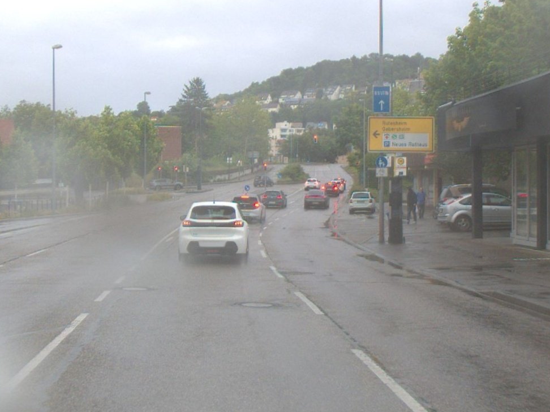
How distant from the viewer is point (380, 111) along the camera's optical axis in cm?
3228

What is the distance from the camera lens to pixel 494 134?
1249 inches

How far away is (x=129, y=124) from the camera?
2937 inches

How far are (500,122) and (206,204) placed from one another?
13.7 meters

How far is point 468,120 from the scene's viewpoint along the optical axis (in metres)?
27.0

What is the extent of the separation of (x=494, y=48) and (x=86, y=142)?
2974 cm

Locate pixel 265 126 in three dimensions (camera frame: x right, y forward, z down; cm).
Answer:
(-34, 3250, -270)

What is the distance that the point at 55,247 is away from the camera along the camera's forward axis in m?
28.2

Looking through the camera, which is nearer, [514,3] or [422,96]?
[514,3]

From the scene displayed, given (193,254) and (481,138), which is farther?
(481,138)

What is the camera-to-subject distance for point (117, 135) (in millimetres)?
69016

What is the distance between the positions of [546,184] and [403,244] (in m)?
5.46

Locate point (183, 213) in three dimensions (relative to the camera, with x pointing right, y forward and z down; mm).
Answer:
(-2161, 21313, 161)

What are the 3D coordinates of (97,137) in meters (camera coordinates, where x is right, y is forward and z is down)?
(-12.60, 64.37, -4.69)

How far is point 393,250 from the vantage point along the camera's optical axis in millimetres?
27382

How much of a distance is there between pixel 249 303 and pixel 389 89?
64.4 ft

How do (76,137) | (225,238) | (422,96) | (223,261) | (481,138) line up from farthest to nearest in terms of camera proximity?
(76,137), (422,96), (481,138), (223,261), (225,238)

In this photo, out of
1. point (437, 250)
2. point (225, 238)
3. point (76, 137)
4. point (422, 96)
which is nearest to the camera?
point (225, 238)

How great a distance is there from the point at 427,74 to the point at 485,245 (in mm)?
23099

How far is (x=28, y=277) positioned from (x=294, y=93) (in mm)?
16242

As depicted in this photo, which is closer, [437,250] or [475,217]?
[437,250]

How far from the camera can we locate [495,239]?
30.7 m

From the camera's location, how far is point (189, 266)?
20.6 meters
